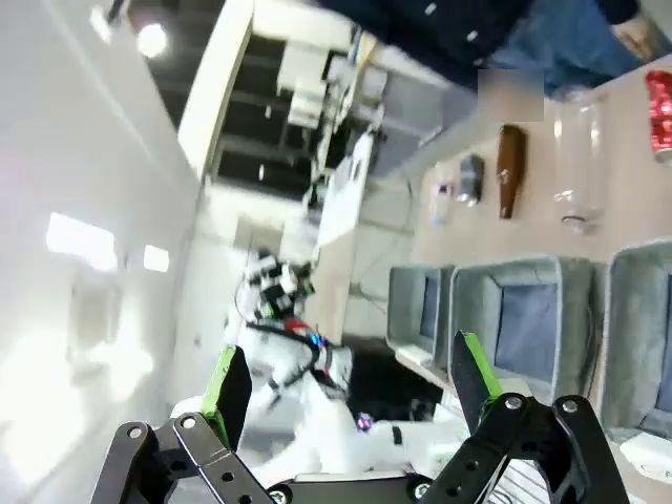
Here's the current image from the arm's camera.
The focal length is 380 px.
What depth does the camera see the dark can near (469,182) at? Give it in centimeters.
84.1 cm

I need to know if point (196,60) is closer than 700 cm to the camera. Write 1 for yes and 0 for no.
1

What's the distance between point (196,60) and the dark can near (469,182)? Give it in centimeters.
414.0 cm

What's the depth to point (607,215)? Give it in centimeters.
47.1 cm

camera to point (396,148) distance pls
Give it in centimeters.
400.1 cm

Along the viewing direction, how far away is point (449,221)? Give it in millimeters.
989 mm

